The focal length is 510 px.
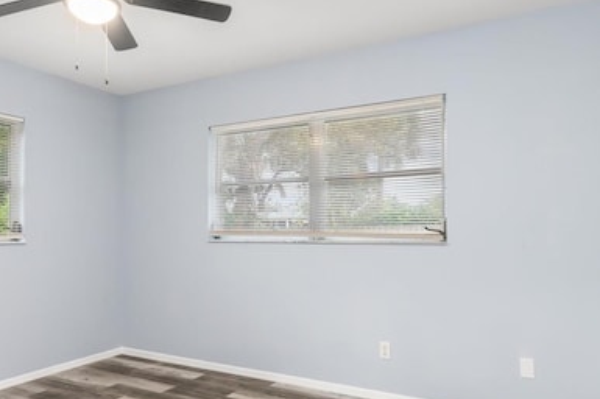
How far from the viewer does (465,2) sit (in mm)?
3033

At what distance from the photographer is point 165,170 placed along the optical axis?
14.6 ft

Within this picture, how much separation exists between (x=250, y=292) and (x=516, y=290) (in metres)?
1.90

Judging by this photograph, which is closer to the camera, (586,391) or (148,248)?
(586,391)

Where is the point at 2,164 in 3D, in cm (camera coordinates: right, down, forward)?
(-228, -27, 370)

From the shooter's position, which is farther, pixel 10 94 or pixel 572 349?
pixel 10 94

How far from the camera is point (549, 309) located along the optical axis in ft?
10.1

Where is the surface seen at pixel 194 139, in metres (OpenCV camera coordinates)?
(-0.92, -0.51, 4.35)

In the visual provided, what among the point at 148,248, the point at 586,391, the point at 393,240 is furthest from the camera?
the point at 148,248

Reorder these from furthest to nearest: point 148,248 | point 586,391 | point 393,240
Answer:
point 148,248
point 393,240
point 586,391

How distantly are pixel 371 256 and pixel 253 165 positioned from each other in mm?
1248

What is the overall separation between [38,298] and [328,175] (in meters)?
2.47

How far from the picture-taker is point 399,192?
3576mm

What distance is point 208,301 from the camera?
4186 millimetres

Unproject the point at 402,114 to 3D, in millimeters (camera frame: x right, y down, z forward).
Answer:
(691, -575, 3616)

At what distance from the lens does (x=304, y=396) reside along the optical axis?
353 cm

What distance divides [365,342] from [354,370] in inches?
8.8

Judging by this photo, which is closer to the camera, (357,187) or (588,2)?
(588,2)

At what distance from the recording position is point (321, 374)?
12.2 feet

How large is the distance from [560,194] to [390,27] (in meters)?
1.43

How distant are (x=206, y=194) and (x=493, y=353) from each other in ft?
8.04

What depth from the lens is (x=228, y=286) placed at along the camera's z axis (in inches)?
162

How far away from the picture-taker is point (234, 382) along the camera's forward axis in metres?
3.81
